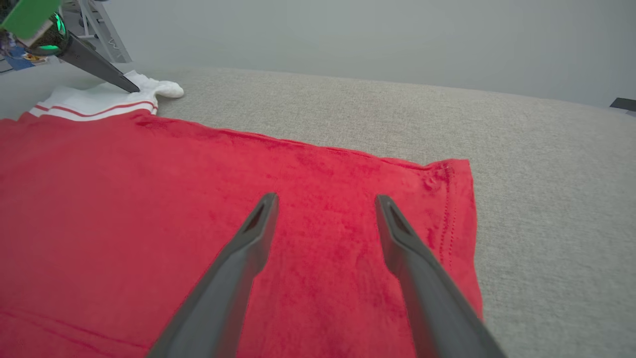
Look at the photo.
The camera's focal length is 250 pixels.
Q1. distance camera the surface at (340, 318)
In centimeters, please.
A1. 12.0 centimetres

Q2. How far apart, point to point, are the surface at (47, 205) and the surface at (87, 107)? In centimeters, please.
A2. 13.5 centimetres

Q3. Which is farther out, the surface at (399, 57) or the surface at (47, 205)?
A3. the surface at (399, 57)

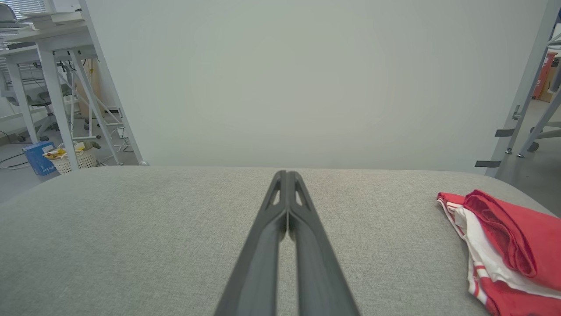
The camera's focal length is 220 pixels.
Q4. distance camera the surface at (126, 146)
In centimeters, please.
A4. 185.3 centimetres

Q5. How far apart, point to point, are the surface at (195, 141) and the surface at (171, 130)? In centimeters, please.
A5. 9.6 centimetres

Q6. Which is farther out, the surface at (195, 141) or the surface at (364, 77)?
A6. the surface at (195, 141)

